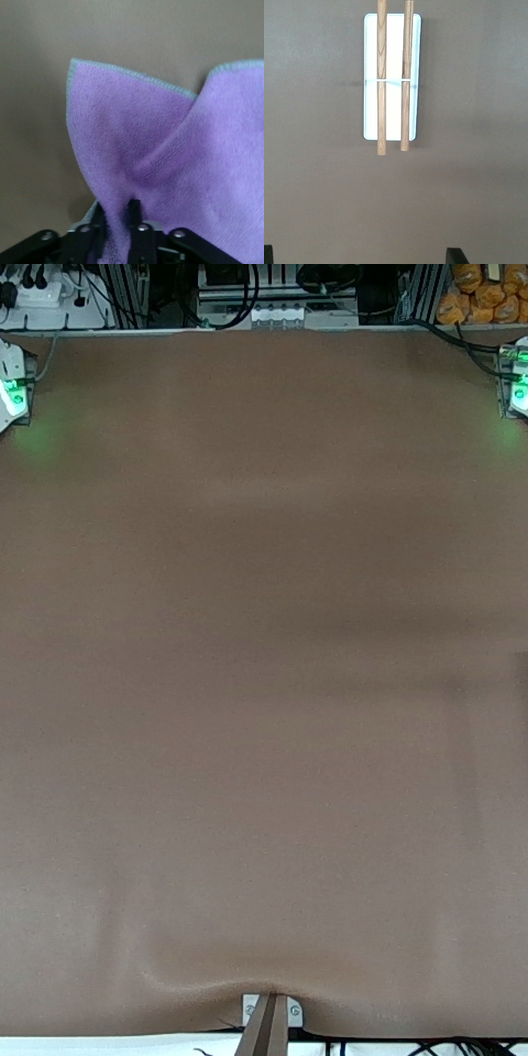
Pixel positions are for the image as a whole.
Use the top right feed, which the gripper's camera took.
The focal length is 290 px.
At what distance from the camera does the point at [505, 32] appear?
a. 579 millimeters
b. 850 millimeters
a
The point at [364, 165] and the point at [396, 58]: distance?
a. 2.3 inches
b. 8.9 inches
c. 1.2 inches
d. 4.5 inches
b
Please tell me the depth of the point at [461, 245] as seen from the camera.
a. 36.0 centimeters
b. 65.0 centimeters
b
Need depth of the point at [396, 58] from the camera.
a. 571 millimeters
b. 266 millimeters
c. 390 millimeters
a
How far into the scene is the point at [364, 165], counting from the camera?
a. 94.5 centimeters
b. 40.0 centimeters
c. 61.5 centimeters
c
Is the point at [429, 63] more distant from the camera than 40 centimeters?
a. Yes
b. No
a
